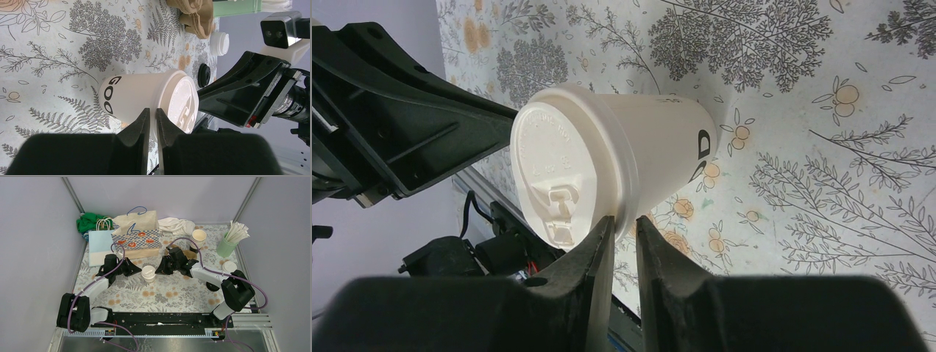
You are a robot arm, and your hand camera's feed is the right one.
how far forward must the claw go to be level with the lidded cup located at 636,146 1.1 in in the pointing direction.
